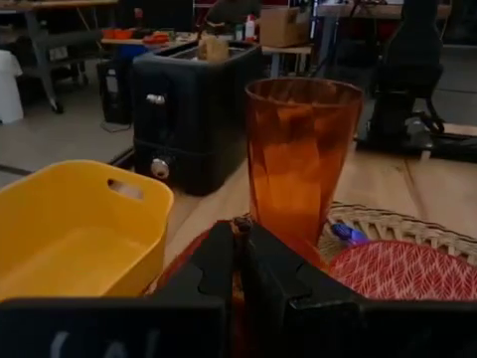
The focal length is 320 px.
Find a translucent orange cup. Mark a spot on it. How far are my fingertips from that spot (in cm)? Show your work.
Where the fingertips would meet: at (240, 238), depth ≈ 11.0 cm
Translucent orange cup: at (302, 159), depth ≈ 24.0 cm
Ahead = object depth − fingertip depth = 24.0 − 11.0 = 13.0 cm
Right of the fingertips ≈ 5.8 cm
Down from the fingertips ≈ -3.6 cm
Total distance = √(ahead² + right² + down²) = √(13.0² + 5.8² + (-3.6)²) = 14.7 cm
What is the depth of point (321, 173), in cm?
24.8
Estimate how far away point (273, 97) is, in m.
0.283
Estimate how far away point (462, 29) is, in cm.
503.6
